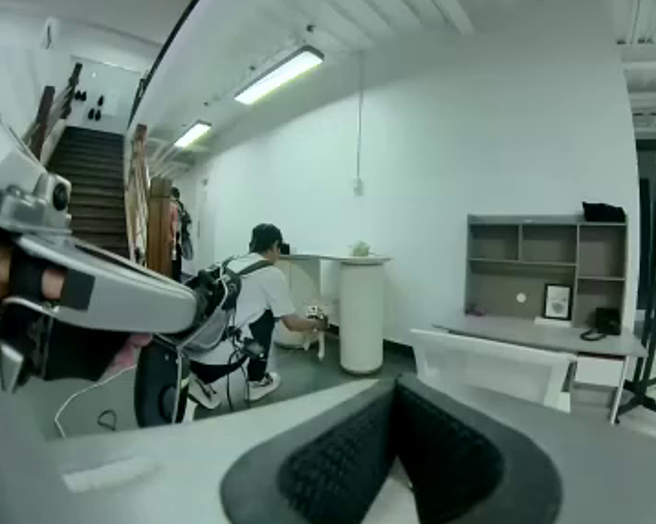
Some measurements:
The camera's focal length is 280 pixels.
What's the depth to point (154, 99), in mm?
Depth: 3145 mm.
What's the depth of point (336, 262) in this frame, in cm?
It's roughly 236.0 cm from the lens.
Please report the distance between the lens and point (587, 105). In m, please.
0.975 m.
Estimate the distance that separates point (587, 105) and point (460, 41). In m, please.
Around 1.058 m.
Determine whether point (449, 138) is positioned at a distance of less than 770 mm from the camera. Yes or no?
No.
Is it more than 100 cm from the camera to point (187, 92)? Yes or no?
Yes.
